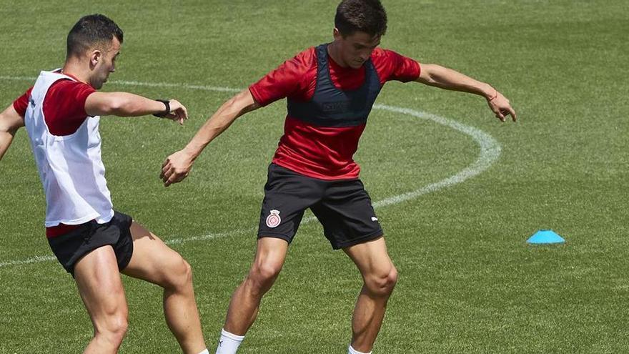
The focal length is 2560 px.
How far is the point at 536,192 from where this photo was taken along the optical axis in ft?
83.2

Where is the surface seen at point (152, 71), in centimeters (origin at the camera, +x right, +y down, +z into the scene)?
(-236, -154, 3741)

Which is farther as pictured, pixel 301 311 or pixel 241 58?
pixel 241 58

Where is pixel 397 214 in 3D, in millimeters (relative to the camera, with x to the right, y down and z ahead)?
(776, 349, 24109)

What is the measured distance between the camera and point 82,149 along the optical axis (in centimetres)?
1384

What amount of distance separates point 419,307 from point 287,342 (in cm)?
169

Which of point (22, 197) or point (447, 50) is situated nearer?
point (22, 197)

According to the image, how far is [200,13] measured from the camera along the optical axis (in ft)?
144

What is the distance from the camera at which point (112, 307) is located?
13789 mm

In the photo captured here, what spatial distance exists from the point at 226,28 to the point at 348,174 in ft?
85.3

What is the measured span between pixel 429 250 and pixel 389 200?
345 centimetres

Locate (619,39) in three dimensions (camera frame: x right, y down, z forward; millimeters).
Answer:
(4707, -2119, 39594)

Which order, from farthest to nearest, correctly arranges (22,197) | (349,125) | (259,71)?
1. (259,71)
2. (22,197)
3. (349,125)

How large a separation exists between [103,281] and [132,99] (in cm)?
113

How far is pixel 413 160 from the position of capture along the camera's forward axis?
28.2 metres

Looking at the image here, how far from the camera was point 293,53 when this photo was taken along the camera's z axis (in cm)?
3856

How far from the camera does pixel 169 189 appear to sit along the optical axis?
1022 inches

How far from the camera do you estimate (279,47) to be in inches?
1549

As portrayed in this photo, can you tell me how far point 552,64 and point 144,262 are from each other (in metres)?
22.9

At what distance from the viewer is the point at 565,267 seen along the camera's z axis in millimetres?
20562

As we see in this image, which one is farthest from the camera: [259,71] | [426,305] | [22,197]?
[259,71]

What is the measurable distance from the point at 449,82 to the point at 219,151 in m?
12.6

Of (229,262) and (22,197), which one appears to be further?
(22,197)
